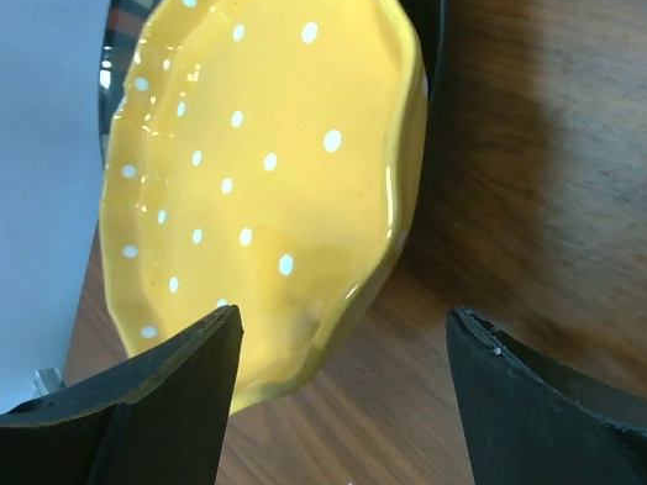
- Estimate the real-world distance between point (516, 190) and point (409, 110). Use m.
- 0.081 m
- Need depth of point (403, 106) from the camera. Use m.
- 0.120 m
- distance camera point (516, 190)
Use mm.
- 182 mm
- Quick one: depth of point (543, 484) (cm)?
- 7.3 cm
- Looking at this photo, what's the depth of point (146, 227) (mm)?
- 245 mm
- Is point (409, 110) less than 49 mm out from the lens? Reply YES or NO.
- NO
